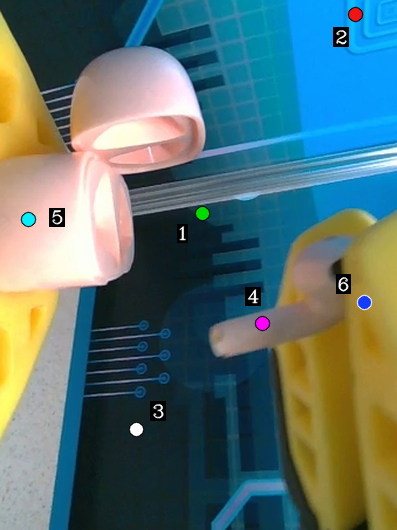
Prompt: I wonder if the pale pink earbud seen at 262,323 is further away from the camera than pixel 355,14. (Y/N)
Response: N

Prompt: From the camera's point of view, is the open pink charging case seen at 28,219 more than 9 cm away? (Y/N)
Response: N

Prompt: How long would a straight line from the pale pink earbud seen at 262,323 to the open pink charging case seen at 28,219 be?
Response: roughly 4.1 cm

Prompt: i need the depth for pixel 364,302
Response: Depth: 6.2 cm.

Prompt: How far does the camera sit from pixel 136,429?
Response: The camera is 70.6 cm from pixel 136,429.

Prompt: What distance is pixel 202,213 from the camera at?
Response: Somewhere near 85.9 cm.

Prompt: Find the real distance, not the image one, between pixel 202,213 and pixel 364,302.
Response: Roughly 80.4 cm.

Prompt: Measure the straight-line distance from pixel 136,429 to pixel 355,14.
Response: Just about 66.5 cm.

